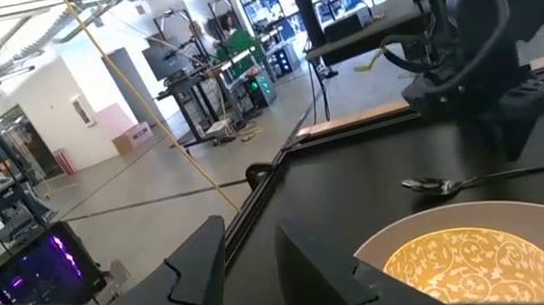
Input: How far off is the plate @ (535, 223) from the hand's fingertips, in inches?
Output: The gap is 13.6 in.
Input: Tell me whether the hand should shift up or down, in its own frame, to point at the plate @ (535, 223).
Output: Move down.
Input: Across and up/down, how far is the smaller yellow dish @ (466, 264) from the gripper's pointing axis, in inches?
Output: Move 8.2 in right and 5.1 in down.
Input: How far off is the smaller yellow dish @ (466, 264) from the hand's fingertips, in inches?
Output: The gap is 11.9 in.
